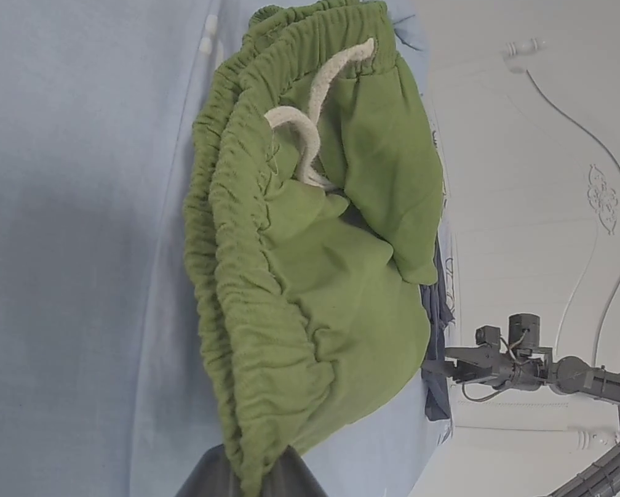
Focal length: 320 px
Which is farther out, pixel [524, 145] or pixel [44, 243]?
pixel [524, 145]
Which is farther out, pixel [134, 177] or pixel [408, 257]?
pixel [408, 257]
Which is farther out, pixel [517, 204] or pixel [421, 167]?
pixel [517, 204]
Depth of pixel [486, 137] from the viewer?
109.1 cm
